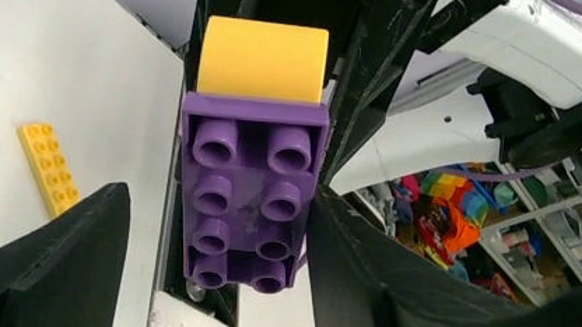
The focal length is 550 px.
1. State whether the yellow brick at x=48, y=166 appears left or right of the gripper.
left
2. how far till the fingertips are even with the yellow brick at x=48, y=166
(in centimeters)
around 20.0cm
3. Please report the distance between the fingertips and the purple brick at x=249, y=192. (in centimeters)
around 2.1cm
